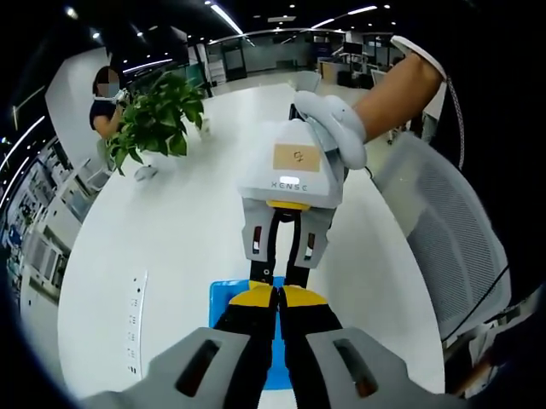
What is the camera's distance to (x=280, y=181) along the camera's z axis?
96 millimetres

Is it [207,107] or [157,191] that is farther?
[207,107]

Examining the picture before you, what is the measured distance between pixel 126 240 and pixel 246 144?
0.514 meters

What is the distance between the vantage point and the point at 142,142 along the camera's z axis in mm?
395

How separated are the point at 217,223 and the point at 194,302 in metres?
0.183

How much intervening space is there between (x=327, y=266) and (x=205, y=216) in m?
0.293

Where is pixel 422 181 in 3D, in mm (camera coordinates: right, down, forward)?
(328, -52, 304)

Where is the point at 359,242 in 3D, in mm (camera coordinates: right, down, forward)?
(160, 72, 316)

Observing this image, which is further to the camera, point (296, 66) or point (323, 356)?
point (296, 66)

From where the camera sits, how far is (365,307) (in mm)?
234

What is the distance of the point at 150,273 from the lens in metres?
0.311

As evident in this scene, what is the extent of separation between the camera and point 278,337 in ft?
0.717

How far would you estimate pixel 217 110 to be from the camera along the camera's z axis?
1.017 m

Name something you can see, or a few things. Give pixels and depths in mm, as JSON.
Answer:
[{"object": "container", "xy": [223, 298], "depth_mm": 259}]

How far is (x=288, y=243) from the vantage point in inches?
13.28

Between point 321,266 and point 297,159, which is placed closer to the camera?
point 297,159

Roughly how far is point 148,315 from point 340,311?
0.366m

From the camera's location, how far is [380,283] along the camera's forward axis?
254 millimetres
